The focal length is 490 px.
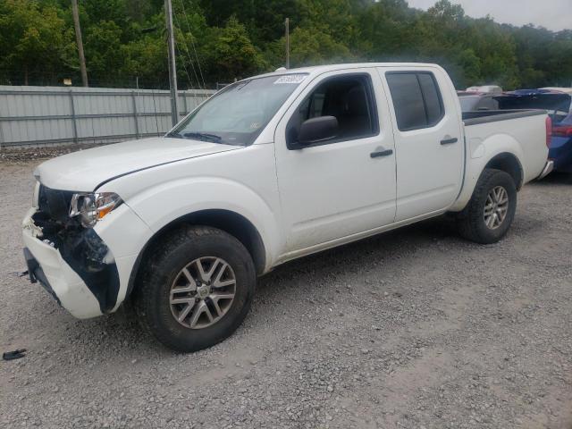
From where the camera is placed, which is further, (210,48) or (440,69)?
(210,48)

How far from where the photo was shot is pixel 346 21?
6969cm

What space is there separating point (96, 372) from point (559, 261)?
4219 mm

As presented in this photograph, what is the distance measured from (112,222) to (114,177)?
10.8 inches

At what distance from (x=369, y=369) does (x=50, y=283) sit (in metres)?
2.00

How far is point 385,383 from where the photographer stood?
2.82 meters

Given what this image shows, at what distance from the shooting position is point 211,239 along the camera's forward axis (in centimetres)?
309

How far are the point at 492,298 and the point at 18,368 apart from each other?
11.3 ft

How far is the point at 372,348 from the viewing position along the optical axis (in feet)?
10.5

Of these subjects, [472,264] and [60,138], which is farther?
[60,138]

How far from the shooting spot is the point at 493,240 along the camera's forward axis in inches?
205

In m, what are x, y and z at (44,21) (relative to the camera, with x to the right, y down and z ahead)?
(-18.80, -15.05, 37.81)

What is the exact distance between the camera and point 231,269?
3.21 metres

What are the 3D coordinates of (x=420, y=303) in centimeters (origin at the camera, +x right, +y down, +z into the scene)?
(107, 70, 385)

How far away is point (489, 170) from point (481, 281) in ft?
4.44

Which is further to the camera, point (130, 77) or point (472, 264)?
point (130, 77)

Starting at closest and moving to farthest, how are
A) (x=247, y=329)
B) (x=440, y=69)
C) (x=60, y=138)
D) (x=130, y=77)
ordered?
1. (x=247, y=329)
2. (x=440, y=69)
3. (x=60, y=138)
4. (x=130, y=77)

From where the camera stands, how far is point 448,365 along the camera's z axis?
2.97m

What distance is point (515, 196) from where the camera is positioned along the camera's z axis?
209 inches

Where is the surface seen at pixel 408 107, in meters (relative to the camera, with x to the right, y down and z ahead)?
(1.09, -0.94, 4.30)

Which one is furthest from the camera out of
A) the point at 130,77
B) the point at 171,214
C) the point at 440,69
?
the point at 130,77

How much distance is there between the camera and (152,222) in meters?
2.83

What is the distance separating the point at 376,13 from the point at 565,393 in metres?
84.4
